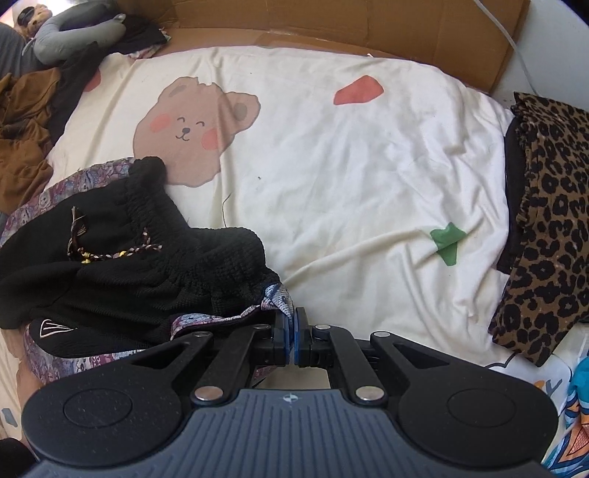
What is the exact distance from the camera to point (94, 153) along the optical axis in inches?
14.05

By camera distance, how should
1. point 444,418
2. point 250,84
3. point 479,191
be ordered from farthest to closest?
point 250,84 → point 479,191 → point 444,418

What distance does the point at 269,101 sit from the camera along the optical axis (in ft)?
1.095

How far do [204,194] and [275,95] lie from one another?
0.563 feet

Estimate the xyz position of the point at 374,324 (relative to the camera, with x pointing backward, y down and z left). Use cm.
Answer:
(-24.0, 7.1, -7.7)

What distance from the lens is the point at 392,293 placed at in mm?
244

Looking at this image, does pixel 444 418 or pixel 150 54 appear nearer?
pixel 444 418

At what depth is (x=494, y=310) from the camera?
222mm

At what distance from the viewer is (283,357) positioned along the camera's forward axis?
0.299ft

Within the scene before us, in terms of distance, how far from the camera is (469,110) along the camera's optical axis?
28.4 cm

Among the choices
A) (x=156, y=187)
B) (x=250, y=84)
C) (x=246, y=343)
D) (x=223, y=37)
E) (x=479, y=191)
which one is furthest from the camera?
(x=223, y=37)

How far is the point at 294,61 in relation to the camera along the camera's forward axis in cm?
35.7

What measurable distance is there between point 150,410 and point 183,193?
295 millimetres

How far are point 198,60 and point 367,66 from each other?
0.980 ft

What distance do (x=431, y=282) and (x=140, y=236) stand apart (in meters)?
0.313

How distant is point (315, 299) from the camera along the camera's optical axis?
9.92 inches

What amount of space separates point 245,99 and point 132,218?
22.1cm

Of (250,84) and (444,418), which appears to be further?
(250,84)

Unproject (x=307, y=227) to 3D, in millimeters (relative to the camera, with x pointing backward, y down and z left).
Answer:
(-273, -21, -17)

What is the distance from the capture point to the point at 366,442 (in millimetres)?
42

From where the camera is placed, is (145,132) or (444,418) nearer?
(444,418)

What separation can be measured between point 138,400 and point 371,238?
23.9cm

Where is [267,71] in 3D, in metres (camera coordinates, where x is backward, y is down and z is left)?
(-0.355, -0.270, 0.036)
